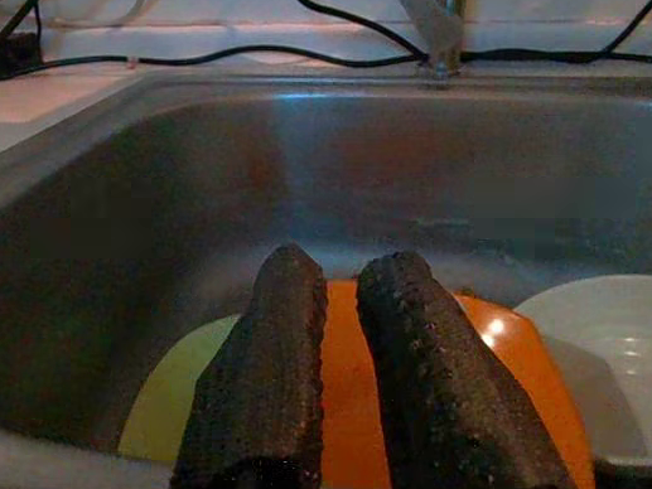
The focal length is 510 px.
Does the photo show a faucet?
Yes.
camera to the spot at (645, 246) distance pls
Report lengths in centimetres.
42.1
